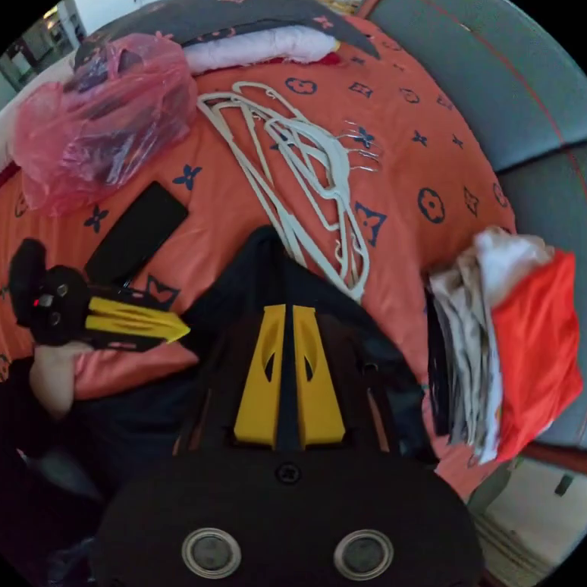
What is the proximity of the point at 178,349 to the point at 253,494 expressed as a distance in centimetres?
32.2

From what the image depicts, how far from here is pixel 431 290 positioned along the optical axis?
0.364m

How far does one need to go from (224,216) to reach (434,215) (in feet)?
1.456

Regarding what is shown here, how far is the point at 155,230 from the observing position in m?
0.304

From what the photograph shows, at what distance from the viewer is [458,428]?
332 mm

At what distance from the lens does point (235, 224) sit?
332 mm

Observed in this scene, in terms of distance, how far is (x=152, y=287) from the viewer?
0.303 meters

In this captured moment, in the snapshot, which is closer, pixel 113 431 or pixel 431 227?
pixel 113 431

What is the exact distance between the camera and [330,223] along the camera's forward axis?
0.359 m

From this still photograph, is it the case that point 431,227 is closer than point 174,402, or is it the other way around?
point 174,402

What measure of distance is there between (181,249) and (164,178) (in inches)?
5.76

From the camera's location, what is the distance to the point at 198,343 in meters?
0.307

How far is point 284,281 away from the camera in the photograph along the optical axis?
1.069 feet

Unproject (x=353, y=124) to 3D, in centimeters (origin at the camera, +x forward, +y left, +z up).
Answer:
(39.5, -14.2, 38.8)

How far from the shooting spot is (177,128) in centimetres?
29.3

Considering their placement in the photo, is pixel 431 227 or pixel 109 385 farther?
pixel 431 227

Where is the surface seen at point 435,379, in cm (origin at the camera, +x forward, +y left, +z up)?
(38.8, -31.7, -18.3)

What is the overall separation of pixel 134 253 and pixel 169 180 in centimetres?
14.6

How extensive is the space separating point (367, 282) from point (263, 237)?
7.62 inches

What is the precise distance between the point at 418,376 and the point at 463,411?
0.134m

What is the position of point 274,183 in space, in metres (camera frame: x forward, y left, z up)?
(0.346, 0.032, 0.191)
